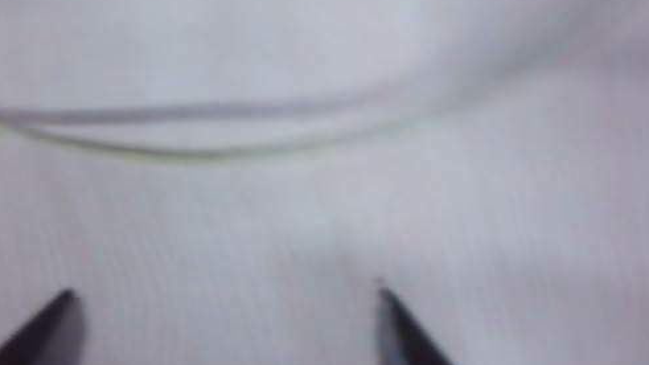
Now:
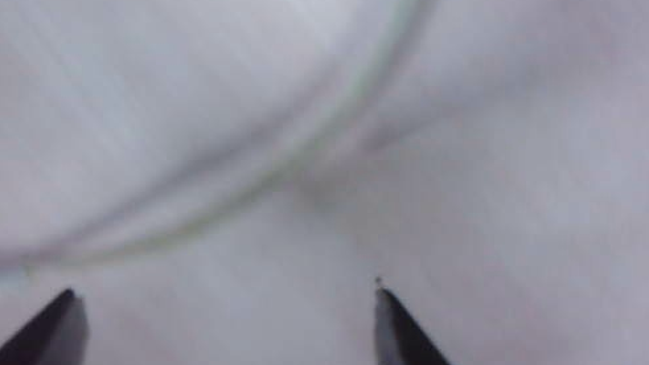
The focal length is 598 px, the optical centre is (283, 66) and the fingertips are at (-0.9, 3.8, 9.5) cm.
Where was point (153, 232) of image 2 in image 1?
[146, 145]
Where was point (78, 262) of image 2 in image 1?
[45, 139]
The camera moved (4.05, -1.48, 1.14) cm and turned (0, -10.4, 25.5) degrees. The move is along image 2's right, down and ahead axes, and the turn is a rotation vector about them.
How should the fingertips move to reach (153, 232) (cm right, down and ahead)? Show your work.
Match in image 1: (146, 145)
Lens distortion: small
With the camera's turn undone = (146, 145) rotated by (0, 10.4, -25.5) degrees = (299, 170)
Parallax in x = 299 - 153 = 146 px
Pixels from centre = 299 - 283 = 16 px
Depth = (focal length × move right - pixels from centre × move ahead) / parallax = (598 × 4.05 - 16 × 1.14) / 146 = (2421.9 - 18.24) / 146 = 2403.66 / 146 = 16.5 cm
Right of the camera = (x - centre x) × depth / focal length = (153 - 283) × 16.5 / 598 = -3.6 cm
Down from the camera = (y - centre y) × depth / focal length = (232 - 66) × 16.5 / 598 = 4.6 cm
From the fingertips = (right, down, depth) - fingertips = (-3.6, 4.6, 16.5) - (-0.9, 3.8, 9.5) = (-2.7, 0.8, 7.0) cm
Would closing now pinch that exact spot? no
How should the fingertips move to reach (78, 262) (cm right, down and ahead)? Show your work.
Match in image 1: (45, 139)
Lens distortion: small
With the camera's turn undone = (45, 139) rotated by (0, 10.4, -25.5) degrees = (211, 203)
Parallax in x = 211 - 78 = 133 px
Pixels from centre = 211 - 283 = -72 px
Depth = (focal length × move right - pixels from centre × move ahead) / parallax = (598 × 4.05 - (-72) × 1.14) / 133 = (2421.9 - (-82.08)) / 133 = 2503.98 / 133 = 18.8 cm
Right of the camera = (x - centre x) × depth / focal length = (78 - 283) × 18.8 / 598 = -6.4 cm
Down from the camera = (y - centre y) × depth / focal length = (262 - 66) × 18.8 / 598 = 6.2 cm
From the fingertips = (right, down, depth) - fingertips = (-6.4, 6.2, 18.8) - (-0.9, 3.8, 9.5) = (-5.5, 2.4, 9.3) cm
Would closing now pinch that exact spot? no
